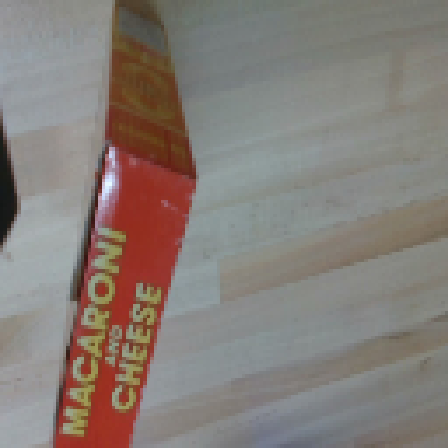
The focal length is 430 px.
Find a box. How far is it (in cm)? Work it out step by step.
Location: (127, 299)
Edges: (89, 222), (183, 236)
Apparent size = sqrt((183 - 89)^2 + (236 - 222)^2) = 95 px
Physical size: about 3.4 cm
Depth = focal length * physical size / apparent size = 430 * 3.4 / 95 = 15.4 cm
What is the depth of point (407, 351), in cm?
47.8
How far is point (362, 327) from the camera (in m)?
0.449
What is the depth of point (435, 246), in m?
0.429
